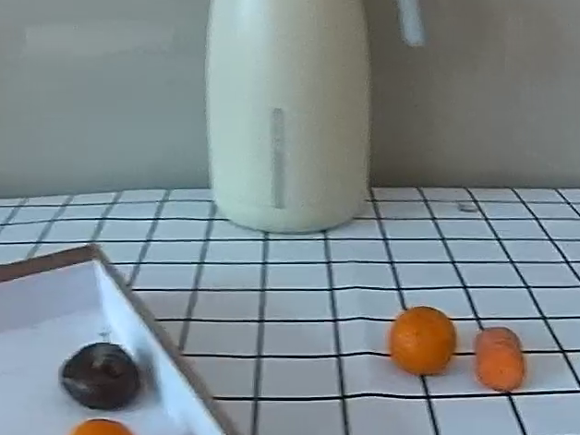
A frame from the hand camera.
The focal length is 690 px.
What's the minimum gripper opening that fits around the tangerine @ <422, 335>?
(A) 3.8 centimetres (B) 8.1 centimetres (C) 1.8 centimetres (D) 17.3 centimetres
(A)
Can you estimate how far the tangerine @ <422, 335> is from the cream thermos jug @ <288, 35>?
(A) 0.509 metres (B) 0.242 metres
(B)
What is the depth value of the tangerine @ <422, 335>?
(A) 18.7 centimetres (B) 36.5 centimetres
(B)
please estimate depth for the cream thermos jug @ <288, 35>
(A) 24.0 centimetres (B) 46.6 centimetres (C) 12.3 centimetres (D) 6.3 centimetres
(B)
